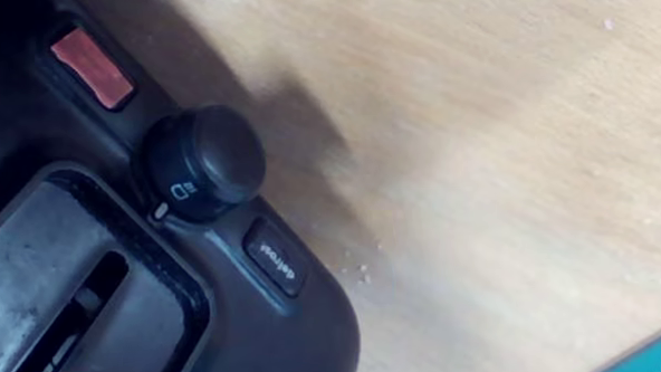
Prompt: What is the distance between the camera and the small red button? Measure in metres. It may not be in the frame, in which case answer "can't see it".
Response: Around 0.262 meters.

